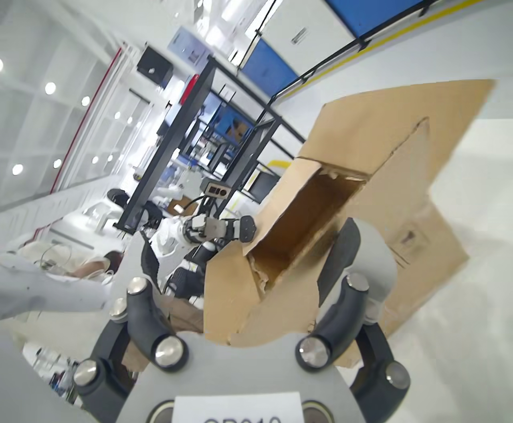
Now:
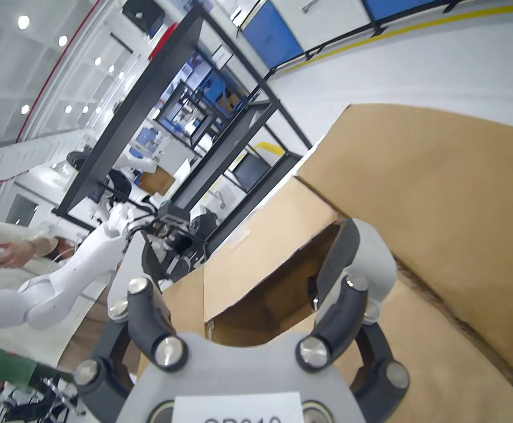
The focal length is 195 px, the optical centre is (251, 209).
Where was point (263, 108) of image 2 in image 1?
[269, 126]
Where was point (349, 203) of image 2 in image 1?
[330, 157]
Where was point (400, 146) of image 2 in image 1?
[352, 117]
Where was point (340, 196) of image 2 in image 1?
[325, 156]
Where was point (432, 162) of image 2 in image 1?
[367, 119]
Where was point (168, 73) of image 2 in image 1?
[193, 112]
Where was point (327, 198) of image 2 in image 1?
[318, 161]
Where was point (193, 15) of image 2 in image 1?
[210, 65]
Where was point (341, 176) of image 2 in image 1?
[325, 145]
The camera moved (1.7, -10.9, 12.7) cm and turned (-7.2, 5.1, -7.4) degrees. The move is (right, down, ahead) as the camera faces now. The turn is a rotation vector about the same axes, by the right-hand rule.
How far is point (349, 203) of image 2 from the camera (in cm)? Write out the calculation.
Same point in image 1: (330, 157)
Lens distortion: small
Corrected for the turn = (330, 157) rotated by (7.2, -5.1, 7.4) degrees = (321, 142)
Disparity in y = 142 − 203 = -61 px
Pixels from centre = 142 − 209 = -67 px
Depth = (focal length × move down − pixels from centre × move ahead) / disparity = (195 × (-10.9) − (-67) × 12.7) / (-61) = (-2125.5 − (-850.9)) / (-61) = -1274.6 / (-61) = 20.9 cm
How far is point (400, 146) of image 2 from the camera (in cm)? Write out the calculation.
Same point in image 1: (352, 117)
Lens distortion: too large to triangulate
Depth by eye ≈ 18.1 cm
